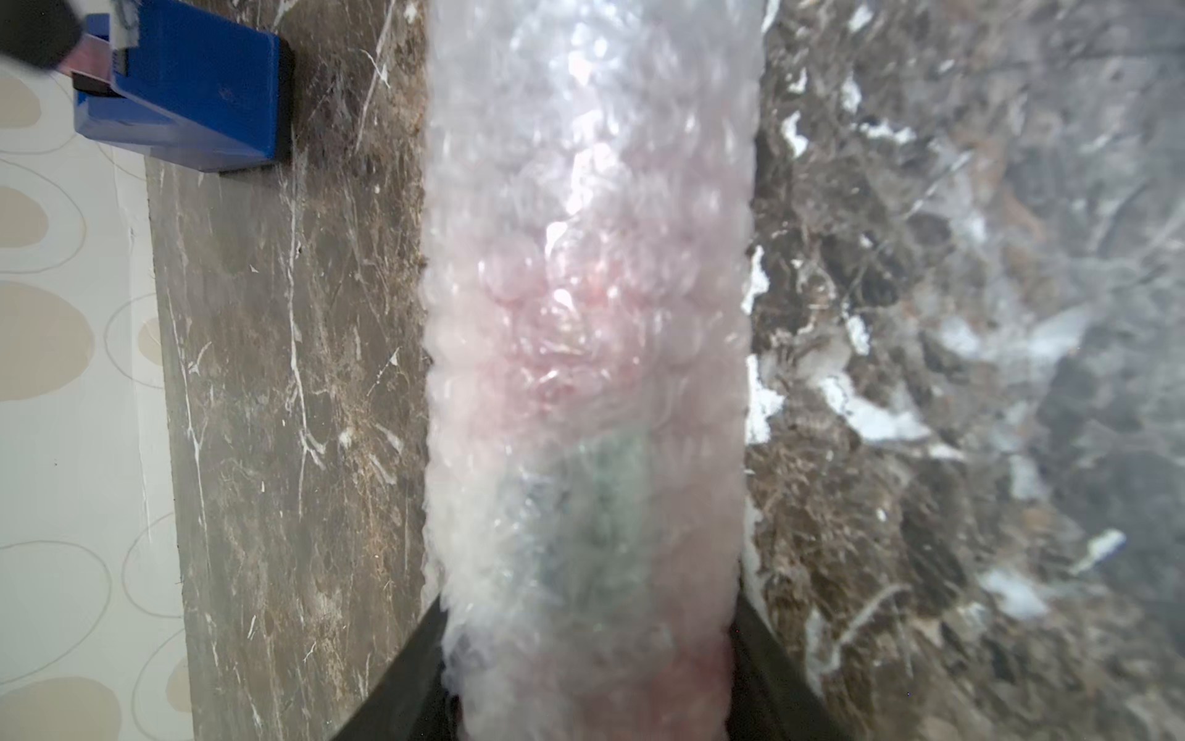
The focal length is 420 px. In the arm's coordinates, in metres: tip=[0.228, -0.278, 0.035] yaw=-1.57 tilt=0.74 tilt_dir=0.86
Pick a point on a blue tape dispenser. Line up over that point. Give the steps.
Blue tape dispenser: pixel (186, 84)
Spot straight below the gripper: (588, 604)
Gap right in the image ~ -0.225 m
Gap up in the image ~ 0.182 m
Image right, in the arm's axes = (cos(yaw), sin(yaw)) = (cos(-1.57), sin(-1.57)) = (0.001, -1.000)
Image up, in the arm's axes = (-sin(yaw), cos(yaw)) = (1.000, 0.001)
Move = gap right * image right + gap up * image up = -0.225 * (0.001, -1.000) + 0.182 * (1.000, 0.001) = (0.182, 0.225) m
Target = tip + move = (0.228, -0.278) + (0.182, 0.225) = (0.410, -0.053) m
Distance to move = sqrt(0.182**2 + 0.225**2) = 0.289 m
Lined up before moving (within 0.02 m)? 0.289 >= 0.02, so no
